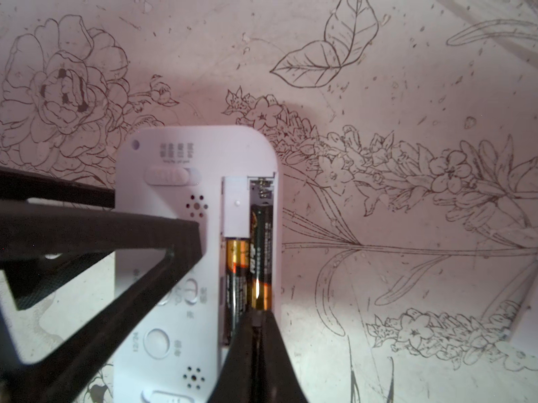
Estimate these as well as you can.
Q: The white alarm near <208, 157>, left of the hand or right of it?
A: Left.
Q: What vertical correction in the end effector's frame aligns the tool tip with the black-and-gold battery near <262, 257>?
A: 0.023 m up.
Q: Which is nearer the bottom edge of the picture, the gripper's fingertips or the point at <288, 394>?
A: The point at <288, 394>.
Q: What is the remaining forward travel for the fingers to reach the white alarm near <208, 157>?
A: 0.031 m.
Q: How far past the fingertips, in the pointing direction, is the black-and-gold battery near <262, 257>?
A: 0.014 m.
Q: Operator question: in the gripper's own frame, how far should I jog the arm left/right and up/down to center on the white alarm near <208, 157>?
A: 0.021 m left; 0.059 m up.
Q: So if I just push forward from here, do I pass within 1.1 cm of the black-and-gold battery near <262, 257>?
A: No.
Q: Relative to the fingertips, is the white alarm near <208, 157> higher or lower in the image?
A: Higher.
